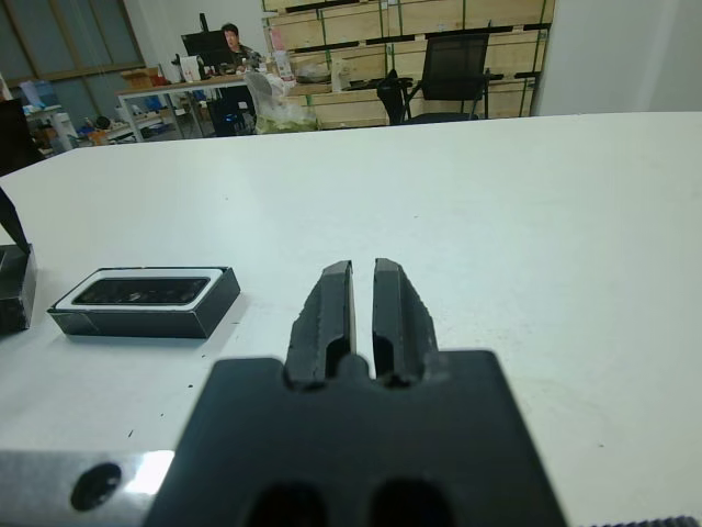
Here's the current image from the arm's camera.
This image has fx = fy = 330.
Is the spot at <341, 57> or the desk at <614, 220> the nearer one?
desk at <614, 220>
Find which of the spot at <296, 73> and the spot at <389, 234> lies farther from the camera.
spot at <296, 73>
How far from the desk at <614, 220> is the spot at <236, 248>, in m?
0.340
Which object lies further away from the lens, the spot at <181, 368> or the spot at <236, 248>?
spot at <236, 248>
Which of these is closer to the viewer: the spot at <451, 36> or the spot at <104, 134>?
spot at <451, 36>
Checking: how far is the spot at <104, 134> from the spot at <451, 36>, in m?
3.713
